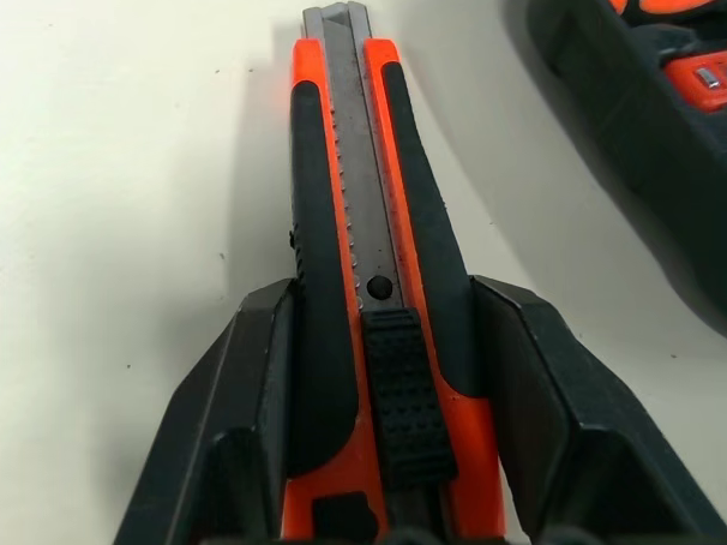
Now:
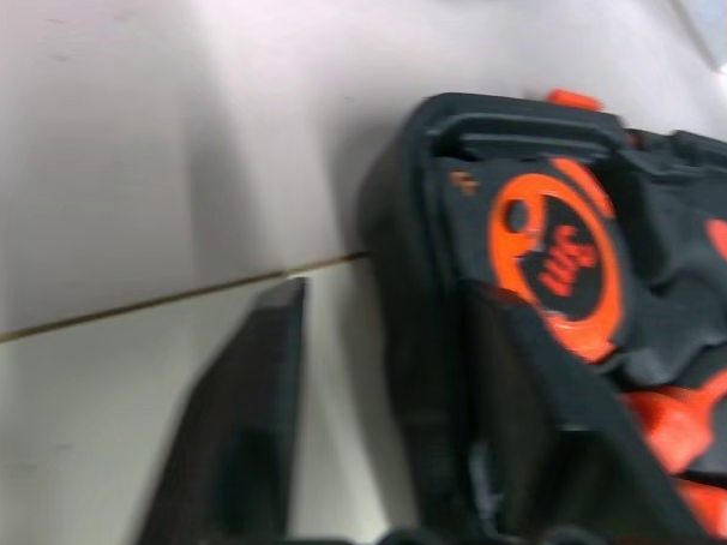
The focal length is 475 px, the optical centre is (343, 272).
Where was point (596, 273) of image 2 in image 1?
out of view
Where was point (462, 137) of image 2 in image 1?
out of view
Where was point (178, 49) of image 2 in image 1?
out of view
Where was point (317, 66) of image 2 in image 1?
out of view
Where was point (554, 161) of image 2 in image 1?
out of view
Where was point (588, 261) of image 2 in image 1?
out of view
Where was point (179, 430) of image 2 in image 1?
on the gripper
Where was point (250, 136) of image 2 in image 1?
out of view
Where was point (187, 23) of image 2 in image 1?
out of view
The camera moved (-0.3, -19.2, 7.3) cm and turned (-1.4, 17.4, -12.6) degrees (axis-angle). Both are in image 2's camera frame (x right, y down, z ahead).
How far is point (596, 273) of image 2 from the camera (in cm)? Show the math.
In image 1: out of view, so can't triangulate
Estimated depth ~ 12.8 cm
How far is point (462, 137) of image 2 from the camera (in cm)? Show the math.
In image 1: out of view, so can't triangulate
Estimated depth ~ 12.8 cm
